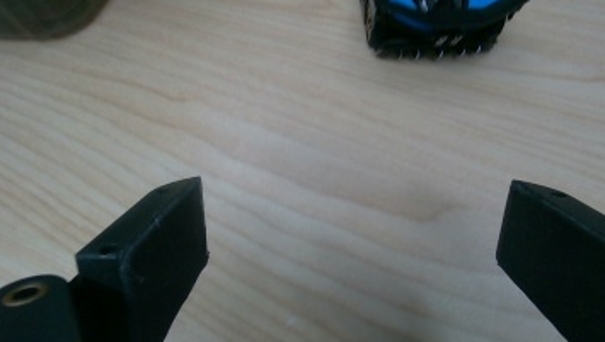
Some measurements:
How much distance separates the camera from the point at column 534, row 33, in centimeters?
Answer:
19.1 centimeters
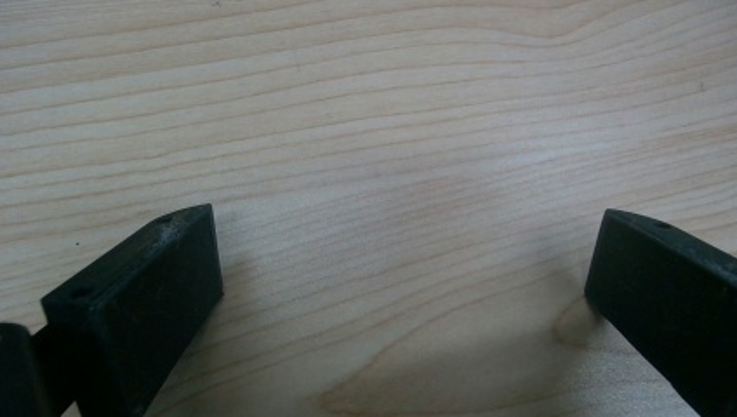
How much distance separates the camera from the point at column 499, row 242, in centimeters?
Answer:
10.2 centimeters
